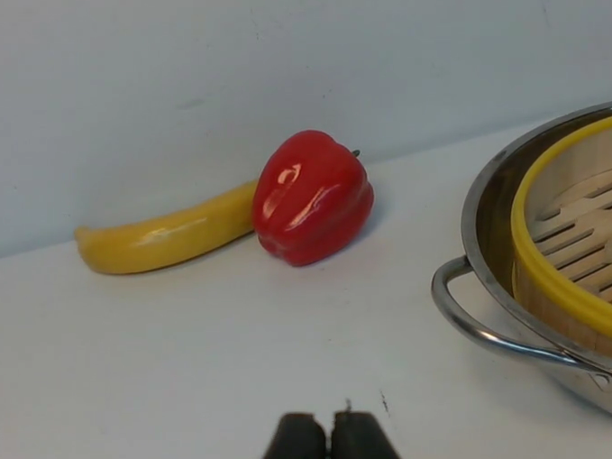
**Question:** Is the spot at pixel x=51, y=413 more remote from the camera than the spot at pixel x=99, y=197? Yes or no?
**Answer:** no

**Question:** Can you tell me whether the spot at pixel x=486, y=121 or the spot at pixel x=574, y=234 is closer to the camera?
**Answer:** the spot at pixel x=574, y=234

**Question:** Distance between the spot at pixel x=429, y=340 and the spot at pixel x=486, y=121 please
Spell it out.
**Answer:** twenty-seven centimetres

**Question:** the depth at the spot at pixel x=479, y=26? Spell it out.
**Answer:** sixty-five centimetres

